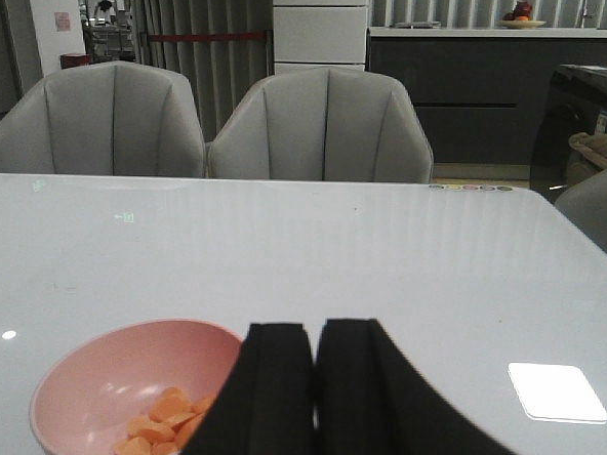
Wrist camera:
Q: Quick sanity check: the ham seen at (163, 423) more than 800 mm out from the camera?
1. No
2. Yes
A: 1.
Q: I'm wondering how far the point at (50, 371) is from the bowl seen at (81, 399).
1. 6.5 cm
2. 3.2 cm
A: 2.
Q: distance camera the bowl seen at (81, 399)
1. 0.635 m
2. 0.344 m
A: 2.
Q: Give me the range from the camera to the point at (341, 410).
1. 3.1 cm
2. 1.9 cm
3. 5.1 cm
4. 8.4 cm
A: 4.
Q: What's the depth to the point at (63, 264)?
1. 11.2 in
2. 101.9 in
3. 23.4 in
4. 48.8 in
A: 3.
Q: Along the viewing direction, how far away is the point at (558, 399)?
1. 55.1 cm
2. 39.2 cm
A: 2.
